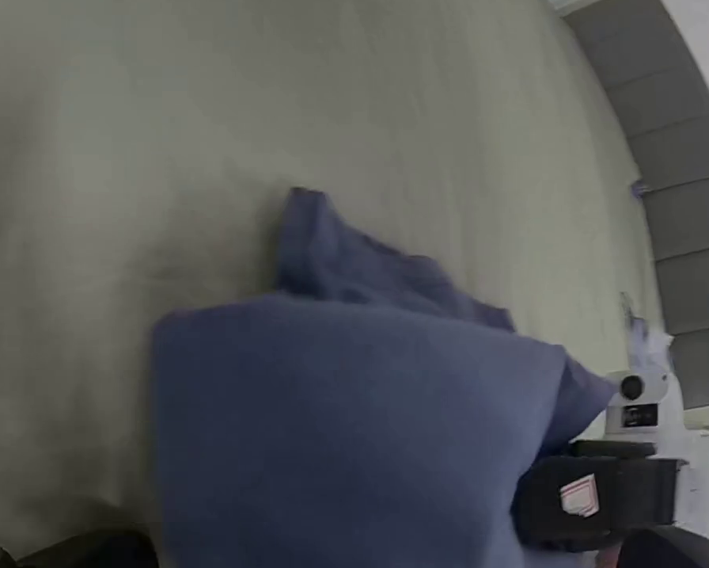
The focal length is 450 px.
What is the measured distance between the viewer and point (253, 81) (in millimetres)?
155

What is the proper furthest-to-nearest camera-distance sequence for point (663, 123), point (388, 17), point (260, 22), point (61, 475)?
point (663, 123) → point (388, 17) → point (260, 22) → point (61, 475)

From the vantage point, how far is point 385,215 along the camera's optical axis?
0.642ft

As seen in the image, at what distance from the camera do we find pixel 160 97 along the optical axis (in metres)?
0.123

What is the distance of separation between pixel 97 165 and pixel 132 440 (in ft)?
0.229

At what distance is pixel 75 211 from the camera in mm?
98

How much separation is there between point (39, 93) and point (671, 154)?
3.782ft

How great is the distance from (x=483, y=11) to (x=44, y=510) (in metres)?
0.543

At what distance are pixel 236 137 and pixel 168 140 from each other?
0.027 m

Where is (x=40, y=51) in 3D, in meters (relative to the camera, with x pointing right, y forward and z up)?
(-0.086, 0.094, 0.064)

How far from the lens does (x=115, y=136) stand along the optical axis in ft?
0.359

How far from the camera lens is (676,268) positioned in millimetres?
826

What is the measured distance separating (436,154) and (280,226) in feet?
0.446

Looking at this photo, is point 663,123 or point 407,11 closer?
point 407,11

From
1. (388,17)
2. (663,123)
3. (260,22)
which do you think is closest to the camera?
(260,22)

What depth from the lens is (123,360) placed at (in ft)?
0.325

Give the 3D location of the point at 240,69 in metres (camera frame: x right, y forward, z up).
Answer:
(-0.042, 0.151, 0.078)

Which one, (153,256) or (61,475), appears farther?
(153,256)

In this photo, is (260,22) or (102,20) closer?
(102,20)

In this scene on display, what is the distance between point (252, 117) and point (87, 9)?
2.69 inches

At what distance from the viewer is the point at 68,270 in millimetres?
94

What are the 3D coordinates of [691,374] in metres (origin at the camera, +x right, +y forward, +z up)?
(0.722, 0.771, -0.183)

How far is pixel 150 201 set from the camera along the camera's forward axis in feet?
0.377
